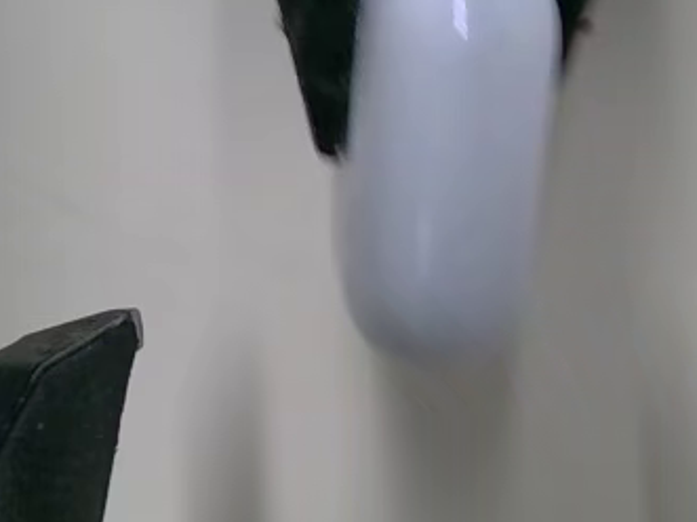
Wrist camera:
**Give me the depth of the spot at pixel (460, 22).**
about 8.3 cm

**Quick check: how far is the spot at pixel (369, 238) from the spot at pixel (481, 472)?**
about 9.3 cm

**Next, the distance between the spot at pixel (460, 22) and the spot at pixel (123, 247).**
about 10.3 cm

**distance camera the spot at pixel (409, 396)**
about 16.6 cm

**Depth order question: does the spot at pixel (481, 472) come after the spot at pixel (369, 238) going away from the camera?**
yes

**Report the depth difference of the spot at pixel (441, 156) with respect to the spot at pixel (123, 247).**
about -8.4 cm

